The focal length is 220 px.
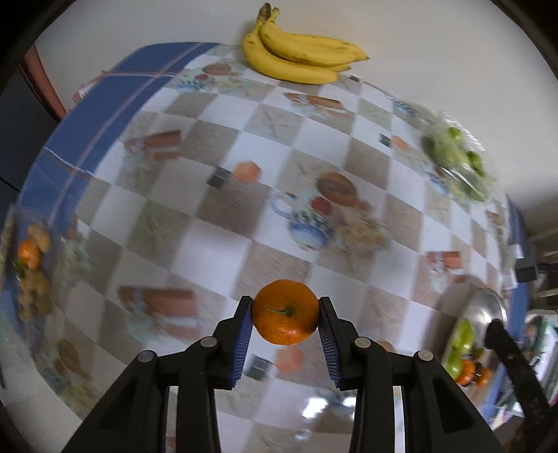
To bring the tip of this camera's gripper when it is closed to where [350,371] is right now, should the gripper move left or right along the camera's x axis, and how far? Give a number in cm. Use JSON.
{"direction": "right", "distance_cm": 2.5}

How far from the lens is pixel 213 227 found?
0.21 meters

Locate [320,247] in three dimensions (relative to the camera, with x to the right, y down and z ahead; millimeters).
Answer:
(39, 3, 222)

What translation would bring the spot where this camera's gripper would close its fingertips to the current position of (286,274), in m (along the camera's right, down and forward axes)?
(0.004, -0.006, 0.081)

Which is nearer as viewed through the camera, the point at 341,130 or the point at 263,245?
the point at 263,245

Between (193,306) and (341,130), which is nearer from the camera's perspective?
(193,306)

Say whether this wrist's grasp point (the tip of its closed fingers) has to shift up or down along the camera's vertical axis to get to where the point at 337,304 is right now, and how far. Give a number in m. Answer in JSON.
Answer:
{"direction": "down", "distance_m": 0.027}

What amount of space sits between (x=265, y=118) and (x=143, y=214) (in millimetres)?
193

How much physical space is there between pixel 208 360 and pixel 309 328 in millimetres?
55

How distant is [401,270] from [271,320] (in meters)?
0.20

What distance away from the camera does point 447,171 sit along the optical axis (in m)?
0.28

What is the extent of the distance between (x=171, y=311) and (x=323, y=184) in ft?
0.71

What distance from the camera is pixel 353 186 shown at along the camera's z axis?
0.24 m

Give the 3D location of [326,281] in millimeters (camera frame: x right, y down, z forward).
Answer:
(45, 37, 215)

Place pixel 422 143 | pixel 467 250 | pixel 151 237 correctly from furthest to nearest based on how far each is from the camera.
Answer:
pixel 422 143, pixel 467 250, pixel 151 237

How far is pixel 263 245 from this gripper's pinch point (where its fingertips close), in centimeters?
9.2

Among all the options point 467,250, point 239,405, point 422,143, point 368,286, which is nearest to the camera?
point 239,405

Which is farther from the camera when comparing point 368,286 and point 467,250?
point 467,250

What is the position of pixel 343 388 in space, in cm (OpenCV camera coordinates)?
(2.3, 5.3, 6.5)

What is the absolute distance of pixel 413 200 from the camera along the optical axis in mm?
255

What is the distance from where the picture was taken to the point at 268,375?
0.603ft

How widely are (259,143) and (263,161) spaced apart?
29 mm

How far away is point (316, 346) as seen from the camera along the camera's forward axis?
0.649ft

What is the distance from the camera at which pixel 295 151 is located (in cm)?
24.3

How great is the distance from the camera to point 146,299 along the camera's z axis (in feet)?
0.60

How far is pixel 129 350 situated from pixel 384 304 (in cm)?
28.9

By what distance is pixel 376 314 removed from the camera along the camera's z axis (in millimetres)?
215
